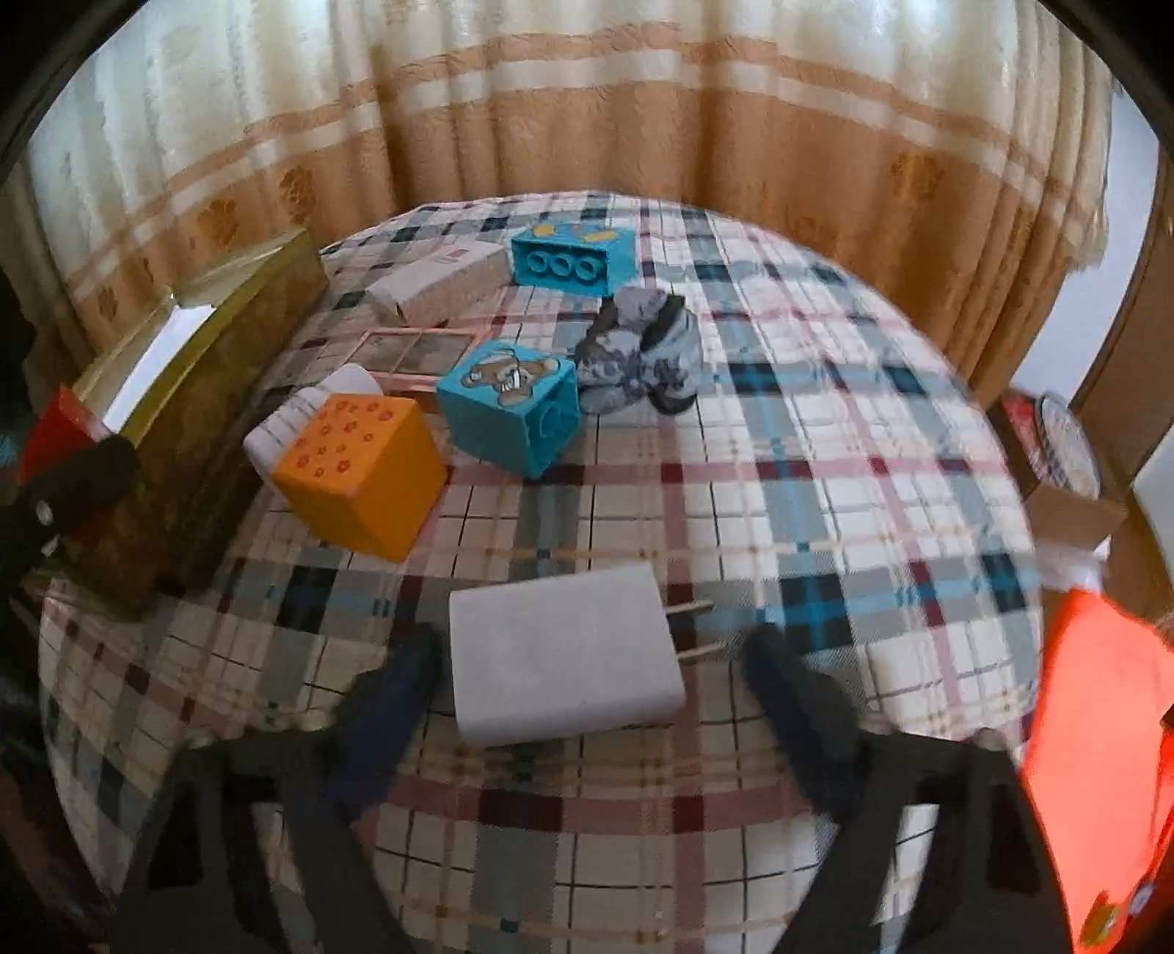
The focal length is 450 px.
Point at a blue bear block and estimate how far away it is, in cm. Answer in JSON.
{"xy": [507, 412], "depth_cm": 13.4}
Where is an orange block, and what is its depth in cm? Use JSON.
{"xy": [360, 474], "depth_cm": 11.2}
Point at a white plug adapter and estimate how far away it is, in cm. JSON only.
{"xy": [562, 654], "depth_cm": 9.8}
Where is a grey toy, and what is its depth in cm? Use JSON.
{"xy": [646, 353], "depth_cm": 15.3}
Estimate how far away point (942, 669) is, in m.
0.097
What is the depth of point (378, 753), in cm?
7.1
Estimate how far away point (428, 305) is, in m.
0.215
